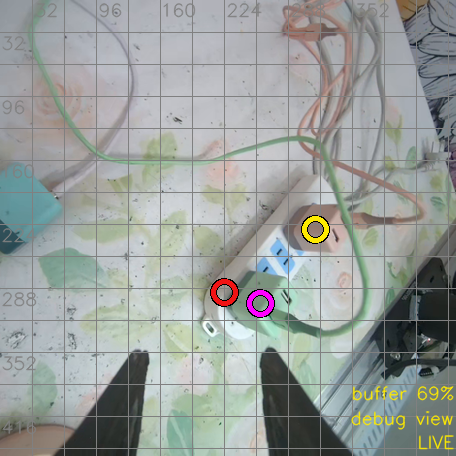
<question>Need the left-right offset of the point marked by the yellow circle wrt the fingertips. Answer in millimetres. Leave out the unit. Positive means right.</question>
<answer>100</answer>
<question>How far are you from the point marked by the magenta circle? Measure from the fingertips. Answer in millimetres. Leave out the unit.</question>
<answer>105</answer>
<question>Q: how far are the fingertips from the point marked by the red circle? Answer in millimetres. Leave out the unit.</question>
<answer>134</answer>
